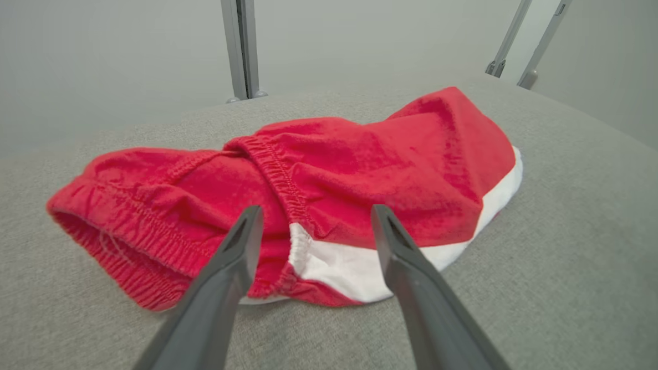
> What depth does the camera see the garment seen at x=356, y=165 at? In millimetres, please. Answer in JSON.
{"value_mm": 174}
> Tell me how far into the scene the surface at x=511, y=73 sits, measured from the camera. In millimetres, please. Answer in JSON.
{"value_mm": 1059}
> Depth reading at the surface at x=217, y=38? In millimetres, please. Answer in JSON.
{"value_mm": 524}
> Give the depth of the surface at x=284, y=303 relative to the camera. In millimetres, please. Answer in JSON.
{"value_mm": 154}
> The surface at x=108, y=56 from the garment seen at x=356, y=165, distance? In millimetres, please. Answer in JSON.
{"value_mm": 527}
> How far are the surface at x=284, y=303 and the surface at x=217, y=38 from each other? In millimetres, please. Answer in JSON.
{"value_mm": 551}
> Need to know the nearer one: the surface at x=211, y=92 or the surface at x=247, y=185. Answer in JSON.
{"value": "surface at x=247, y=185"}
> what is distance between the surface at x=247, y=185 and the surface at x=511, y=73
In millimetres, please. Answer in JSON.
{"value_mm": 1266}
